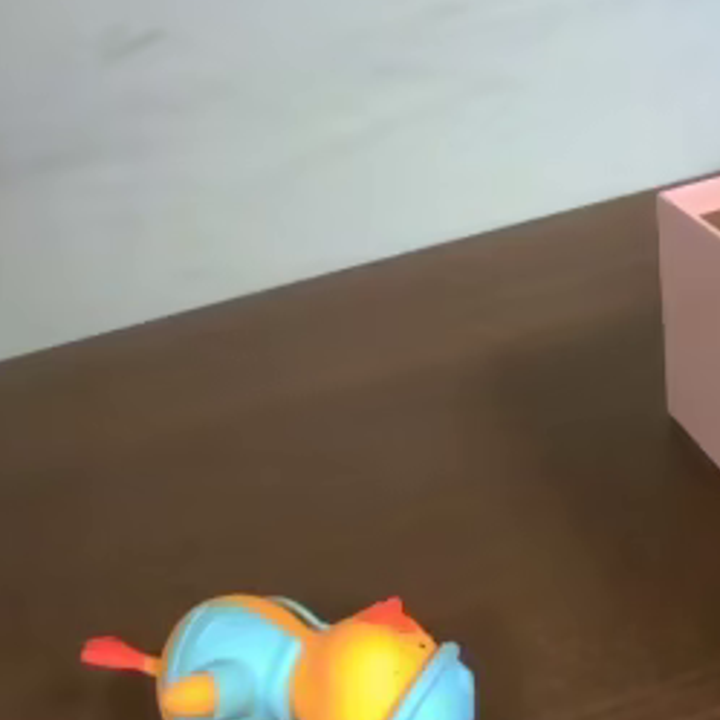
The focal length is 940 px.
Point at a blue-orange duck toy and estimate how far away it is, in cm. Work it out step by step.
Pixel: (273, 675)
Edge pixels: (159, 697), (471, 704)
Size in the image = √((471 - 159)² + (704 - 697)²) = 312 px
Physical size ≈ 9.3 cm
Distance = focal length × physical size / size in the image = 940 × 9.3 / 312 = 28.0 cm
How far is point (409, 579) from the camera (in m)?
0.360
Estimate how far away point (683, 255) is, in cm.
35.2
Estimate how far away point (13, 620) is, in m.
0.395
